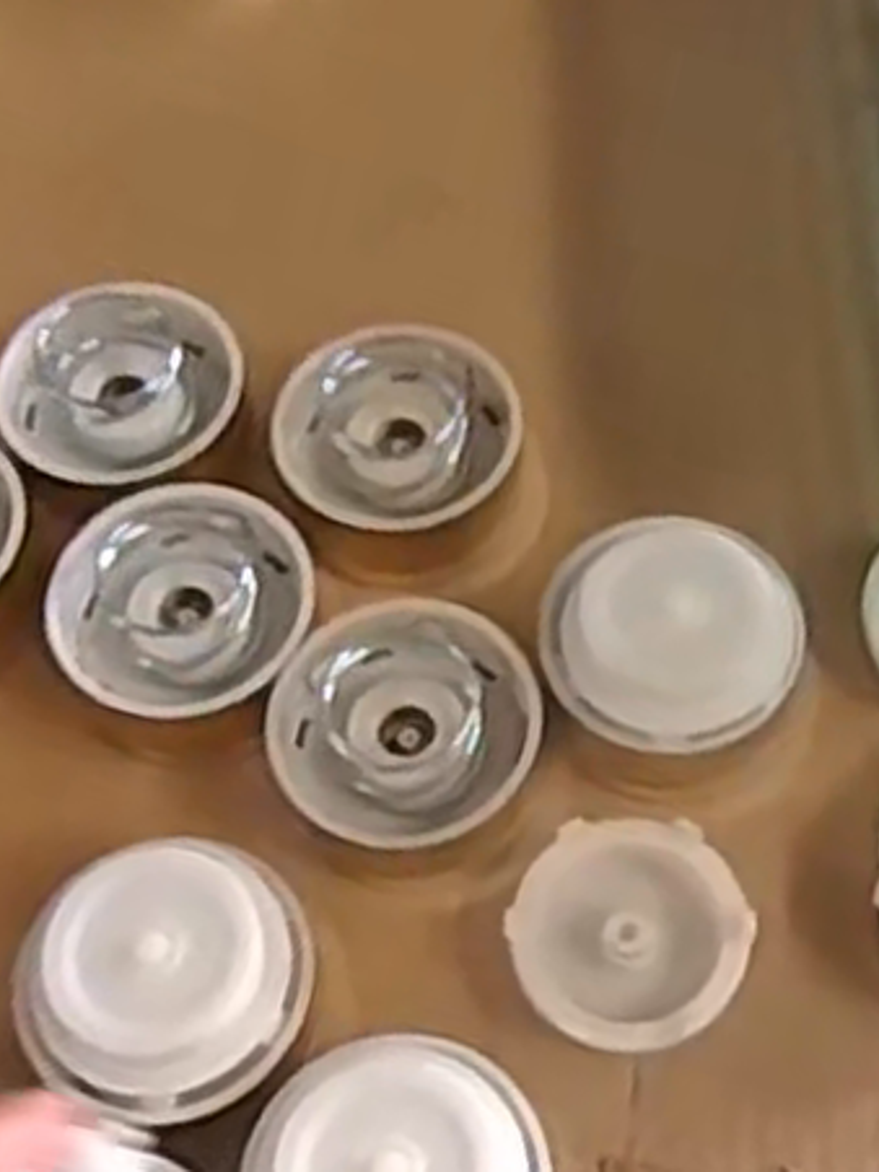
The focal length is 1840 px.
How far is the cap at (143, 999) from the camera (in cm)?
42.5
